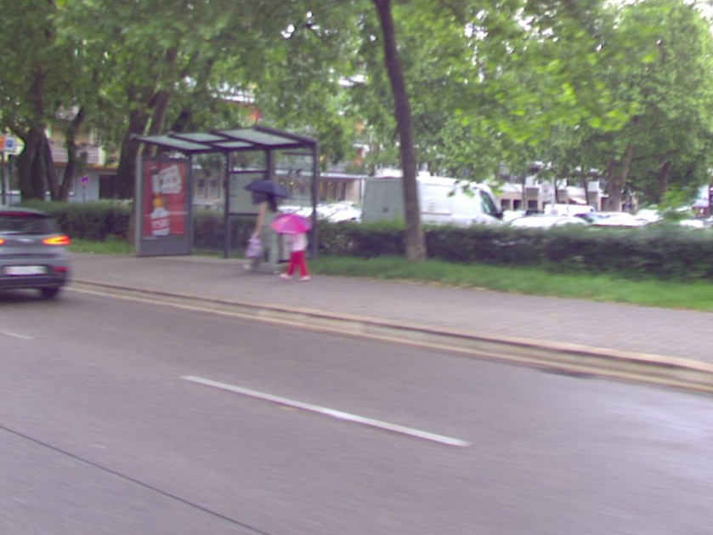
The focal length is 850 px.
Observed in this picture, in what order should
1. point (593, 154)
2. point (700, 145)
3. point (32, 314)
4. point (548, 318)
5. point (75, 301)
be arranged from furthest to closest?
1. point (593, 154)
2. point (700, 145)
3. point (75, 301)
4. point (32, 314)
5. point (548, 318)

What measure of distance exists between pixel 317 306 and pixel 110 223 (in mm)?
16774

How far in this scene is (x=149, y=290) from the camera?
14096 millimetres

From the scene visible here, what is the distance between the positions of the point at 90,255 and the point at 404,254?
25.9 ft

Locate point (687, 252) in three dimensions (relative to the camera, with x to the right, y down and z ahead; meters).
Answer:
(5.67, -0.26, 14.30)

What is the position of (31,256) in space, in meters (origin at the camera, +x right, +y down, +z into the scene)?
(-4.53, -0.17, 12.13)

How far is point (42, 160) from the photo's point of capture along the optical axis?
34.0 metres

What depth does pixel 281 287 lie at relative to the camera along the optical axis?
46.6ft

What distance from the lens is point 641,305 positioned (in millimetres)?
11635

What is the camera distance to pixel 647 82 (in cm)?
5835

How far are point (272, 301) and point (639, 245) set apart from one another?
22.1 ft

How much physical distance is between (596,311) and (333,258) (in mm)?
7341

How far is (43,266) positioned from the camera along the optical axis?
40.1 ft

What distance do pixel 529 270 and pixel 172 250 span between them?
895 cm

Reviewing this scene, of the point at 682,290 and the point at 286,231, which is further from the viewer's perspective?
the point at 286,231

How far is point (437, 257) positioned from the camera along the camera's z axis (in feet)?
59.6

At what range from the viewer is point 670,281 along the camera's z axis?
1446cm

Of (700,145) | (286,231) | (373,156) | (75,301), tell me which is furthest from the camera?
(373,156)

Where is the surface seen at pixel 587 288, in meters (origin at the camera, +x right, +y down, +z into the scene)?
(3.52, 0.31, 12.88)

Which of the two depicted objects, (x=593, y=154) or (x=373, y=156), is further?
(x=373, y=156)

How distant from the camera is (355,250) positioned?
2009 centimetres

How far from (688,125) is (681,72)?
4.54m

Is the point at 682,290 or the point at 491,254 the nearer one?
the point at 682,290
